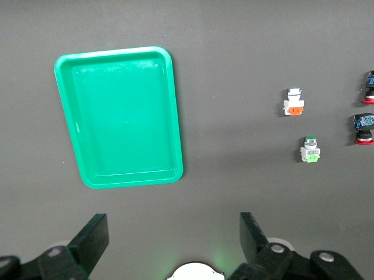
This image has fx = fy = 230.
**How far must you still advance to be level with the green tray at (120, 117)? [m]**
0.407

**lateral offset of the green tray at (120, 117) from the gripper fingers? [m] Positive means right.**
-0.161

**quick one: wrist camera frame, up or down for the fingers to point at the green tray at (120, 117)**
up

